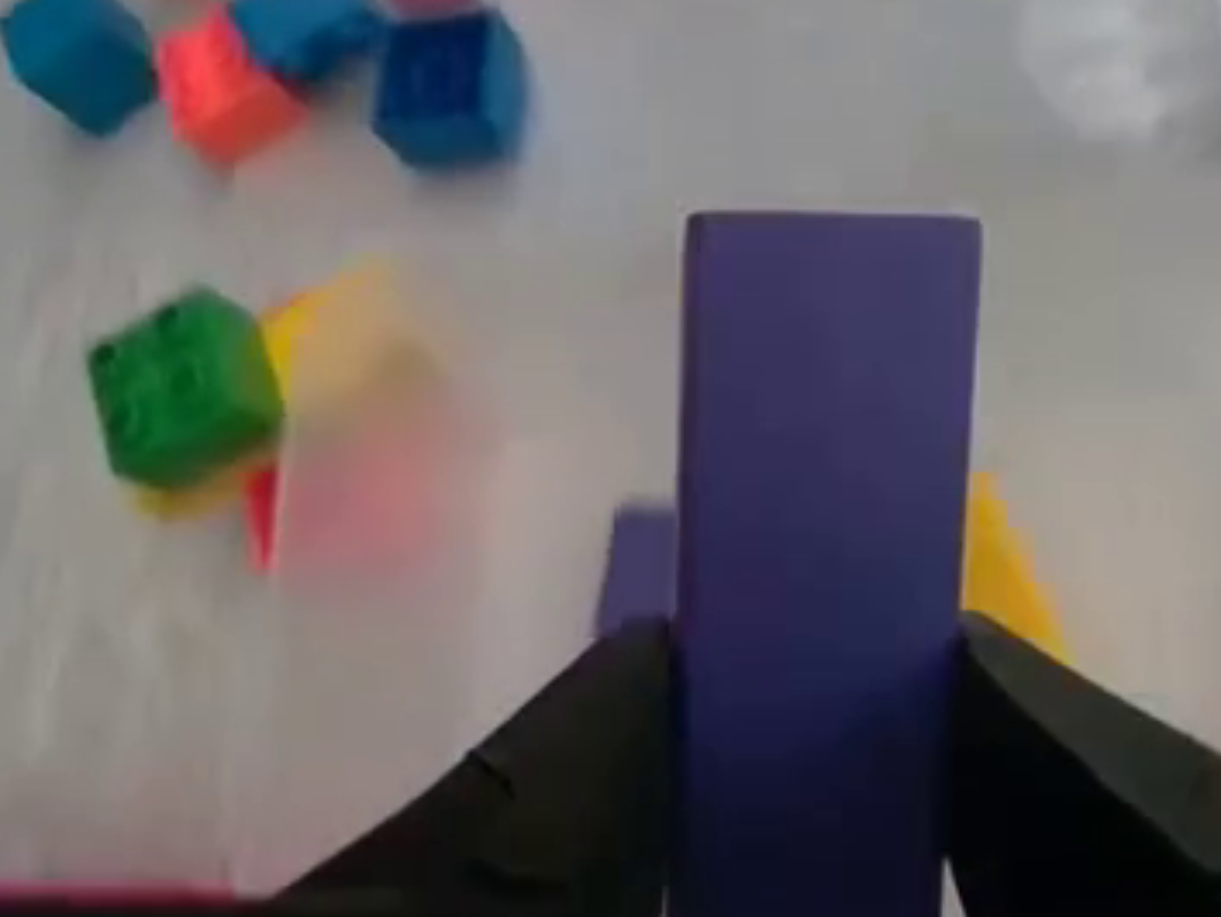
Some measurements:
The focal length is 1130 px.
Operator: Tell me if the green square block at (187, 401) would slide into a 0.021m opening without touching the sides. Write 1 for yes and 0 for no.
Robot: 0
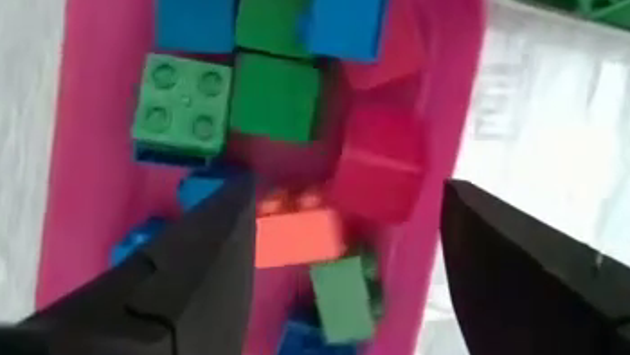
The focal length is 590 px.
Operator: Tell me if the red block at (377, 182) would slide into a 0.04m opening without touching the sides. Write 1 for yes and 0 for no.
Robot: 1
